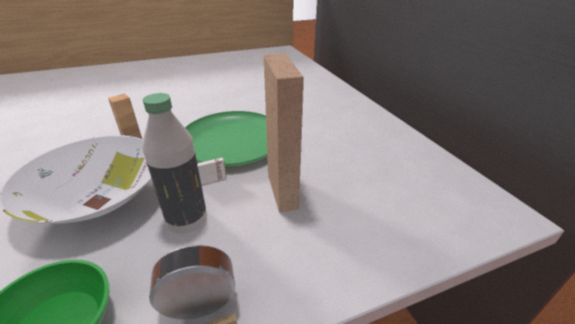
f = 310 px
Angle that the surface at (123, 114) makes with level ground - 90°
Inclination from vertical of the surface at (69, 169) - 50°
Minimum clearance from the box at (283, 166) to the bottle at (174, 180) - 11 cm
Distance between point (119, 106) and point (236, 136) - 22 cm
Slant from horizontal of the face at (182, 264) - 5°
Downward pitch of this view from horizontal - 35°
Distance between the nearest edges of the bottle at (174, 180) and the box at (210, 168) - 4 cm
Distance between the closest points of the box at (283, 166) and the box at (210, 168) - 7 cm
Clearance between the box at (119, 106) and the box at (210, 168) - 16 cm
